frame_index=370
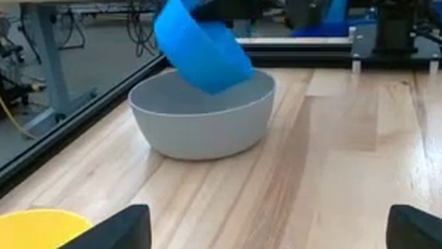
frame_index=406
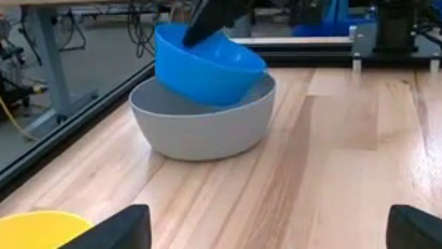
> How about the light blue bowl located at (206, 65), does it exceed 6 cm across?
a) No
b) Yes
b
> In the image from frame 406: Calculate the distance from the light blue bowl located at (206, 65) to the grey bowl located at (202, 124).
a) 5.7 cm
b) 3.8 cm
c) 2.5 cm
a
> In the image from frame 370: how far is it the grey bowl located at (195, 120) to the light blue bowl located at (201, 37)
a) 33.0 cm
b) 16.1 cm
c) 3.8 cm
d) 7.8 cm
d
